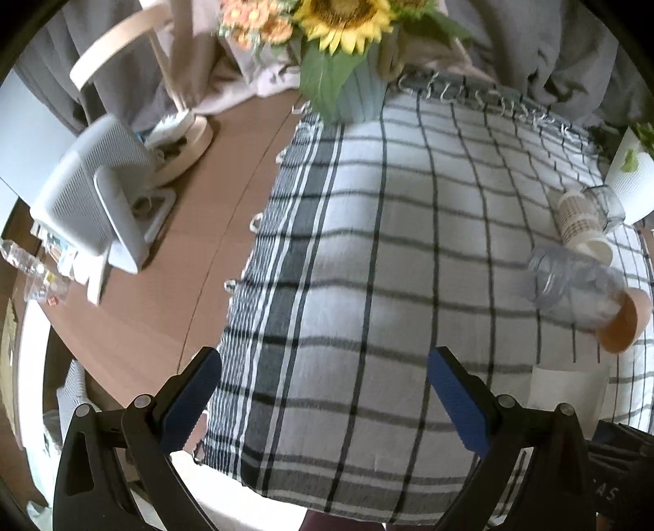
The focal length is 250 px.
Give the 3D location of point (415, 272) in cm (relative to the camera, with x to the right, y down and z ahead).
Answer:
(8.4, -0.4, 22.1)

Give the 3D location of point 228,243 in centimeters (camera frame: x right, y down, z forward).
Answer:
(-11.0, -3.9, 27.3)

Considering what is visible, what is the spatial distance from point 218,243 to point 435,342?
9.93 inches

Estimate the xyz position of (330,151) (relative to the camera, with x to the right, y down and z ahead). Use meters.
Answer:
(0.009, -0.164, 0.299)

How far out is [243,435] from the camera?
18.6cm

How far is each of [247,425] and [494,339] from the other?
9.27 inches

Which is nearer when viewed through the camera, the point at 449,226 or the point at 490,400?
the point at 490,400

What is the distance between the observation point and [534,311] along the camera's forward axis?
18.5cm

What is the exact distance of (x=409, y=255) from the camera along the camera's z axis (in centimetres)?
22.8

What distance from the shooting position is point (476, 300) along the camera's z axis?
0.661ft

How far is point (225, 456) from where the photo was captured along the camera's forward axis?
0.590 feet

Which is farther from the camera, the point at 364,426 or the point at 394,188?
the point at 394,188

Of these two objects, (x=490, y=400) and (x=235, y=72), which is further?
(x=235, y=72)

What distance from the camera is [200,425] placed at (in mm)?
196

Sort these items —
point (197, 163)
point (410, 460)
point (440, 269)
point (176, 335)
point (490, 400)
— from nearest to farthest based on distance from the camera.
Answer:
point (490, 400)
point (410, 460)
point (440, 269)
point (176, 335)
point (197, 163)

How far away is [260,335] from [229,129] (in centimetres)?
38.0

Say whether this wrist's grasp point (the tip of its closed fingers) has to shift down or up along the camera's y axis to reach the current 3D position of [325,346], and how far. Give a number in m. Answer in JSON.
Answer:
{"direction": "down", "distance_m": 0.024}

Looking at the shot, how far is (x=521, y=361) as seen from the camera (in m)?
0.171

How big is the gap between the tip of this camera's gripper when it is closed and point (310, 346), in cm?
8.4

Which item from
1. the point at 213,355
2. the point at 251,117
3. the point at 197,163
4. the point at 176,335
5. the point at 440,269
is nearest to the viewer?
the point at 213,355

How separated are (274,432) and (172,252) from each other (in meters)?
0.249

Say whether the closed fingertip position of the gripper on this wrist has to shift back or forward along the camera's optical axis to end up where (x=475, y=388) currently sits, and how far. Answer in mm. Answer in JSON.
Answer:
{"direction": "back", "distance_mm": 61}

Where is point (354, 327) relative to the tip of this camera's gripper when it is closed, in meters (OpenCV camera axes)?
(0.026, 0.008, 0.080)

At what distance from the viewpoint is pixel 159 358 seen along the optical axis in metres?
0.231

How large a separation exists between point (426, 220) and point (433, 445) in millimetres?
214

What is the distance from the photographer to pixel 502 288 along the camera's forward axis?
200mm

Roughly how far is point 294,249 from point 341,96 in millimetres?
222
